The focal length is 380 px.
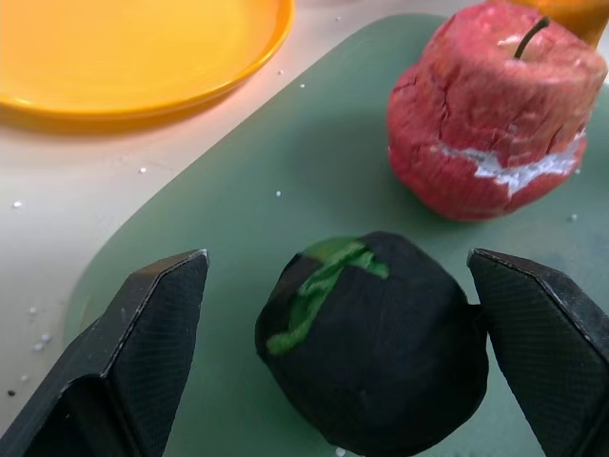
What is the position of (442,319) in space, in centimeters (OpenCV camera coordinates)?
(3.0, 1.9, 8.2)

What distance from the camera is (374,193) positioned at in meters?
0.167

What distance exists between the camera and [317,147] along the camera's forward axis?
18.0cm

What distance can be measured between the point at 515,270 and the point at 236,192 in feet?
0.371

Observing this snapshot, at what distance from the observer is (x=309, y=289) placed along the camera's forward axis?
0.275 ft

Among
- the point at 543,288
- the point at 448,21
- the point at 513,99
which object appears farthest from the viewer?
the point at 448,21

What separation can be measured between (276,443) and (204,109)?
0.162 metres

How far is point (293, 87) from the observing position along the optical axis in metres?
0.204

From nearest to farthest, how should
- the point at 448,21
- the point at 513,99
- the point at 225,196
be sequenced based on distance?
the point at 513,99 → the point at 448,21 → the point at 225,196

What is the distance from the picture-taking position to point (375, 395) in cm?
7.6

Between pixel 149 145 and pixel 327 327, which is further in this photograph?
pixel 149 145

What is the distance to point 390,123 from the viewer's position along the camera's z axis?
0.472 feet

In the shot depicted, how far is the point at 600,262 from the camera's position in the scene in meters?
0.161

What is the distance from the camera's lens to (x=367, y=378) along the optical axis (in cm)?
7.6

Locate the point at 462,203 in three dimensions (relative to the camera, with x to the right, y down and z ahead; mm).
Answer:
(58, -10, 136)

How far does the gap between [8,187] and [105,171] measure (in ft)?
0.125

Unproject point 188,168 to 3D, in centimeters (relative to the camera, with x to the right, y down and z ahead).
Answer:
(-5.2, -2.9, 16.8)

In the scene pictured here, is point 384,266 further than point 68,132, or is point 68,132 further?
point 68,132

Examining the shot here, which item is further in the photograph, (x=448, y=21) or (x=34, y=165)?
(x=34, y=165)

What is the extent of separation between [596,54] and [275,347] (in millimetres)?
138

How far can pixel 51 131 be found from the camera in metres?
0.172

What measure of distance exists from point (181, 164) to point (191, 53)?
78 millimetres
